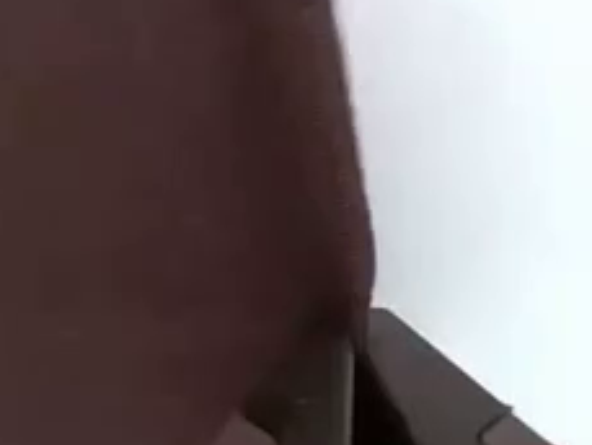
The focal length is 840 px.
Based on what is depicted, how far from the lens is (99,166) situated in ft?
0.419

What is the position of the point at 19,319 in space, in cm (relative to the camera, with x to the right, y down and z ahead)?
(-4.3, 1.5, 12.9)

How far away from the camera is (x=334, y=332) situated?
9.7cm

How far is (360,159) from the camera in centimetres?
13.7

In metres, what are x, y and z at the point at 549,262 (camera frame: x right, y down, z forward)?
(0.044, 0.007, 0.146)

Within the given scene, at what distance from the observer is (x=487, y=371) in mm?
146

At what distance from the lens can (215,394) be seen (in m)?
0.136

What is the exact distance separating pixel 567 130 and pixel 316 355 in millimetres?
77

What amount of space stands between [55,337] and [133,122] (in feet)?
0.118

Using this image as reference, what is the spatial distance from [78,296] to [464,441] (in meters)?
0.077

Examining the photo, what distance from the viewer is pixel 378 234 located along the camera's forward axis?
140mm

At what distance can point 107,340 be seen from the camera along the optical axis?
0.434 ft

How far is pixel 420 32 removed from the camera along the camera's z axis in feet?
0.453

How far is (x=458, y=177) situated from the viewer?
0.464 ft

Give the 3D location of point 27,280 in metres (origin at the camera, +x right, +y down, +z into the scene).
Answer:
(-0.042, 0.009, 0.129)

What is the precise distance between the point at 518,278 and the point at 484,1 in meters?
0.047
